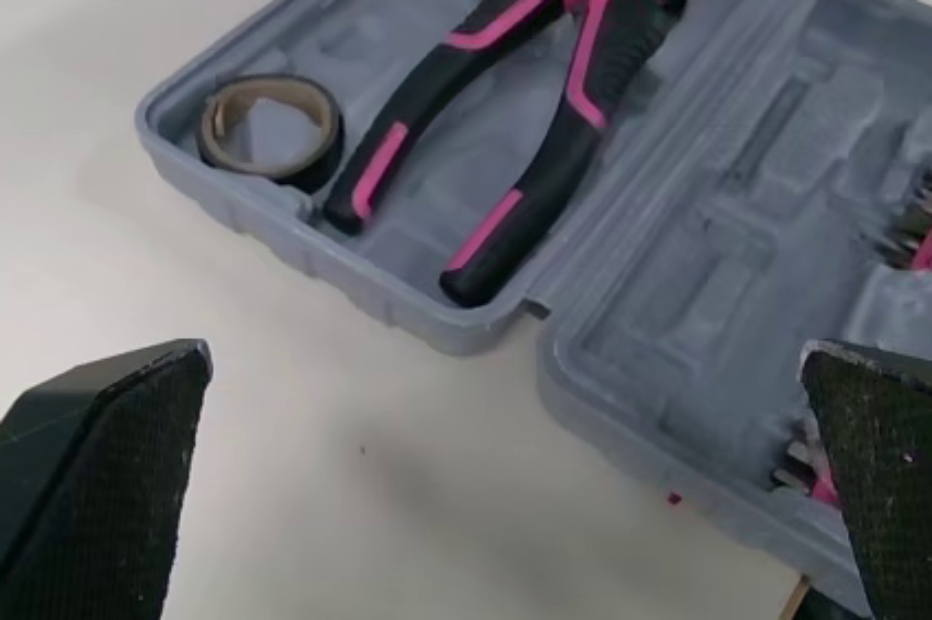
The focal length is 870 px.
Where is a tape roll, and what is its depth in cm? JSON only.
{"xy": [306, 170], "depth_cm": 23.7}
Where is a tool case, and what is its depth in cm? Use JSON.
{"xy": [781, 128], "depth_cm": 25.0}
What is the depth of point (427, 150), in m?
0.248
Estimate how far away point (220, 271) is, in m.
0.226
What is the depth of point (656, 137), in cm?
24.1
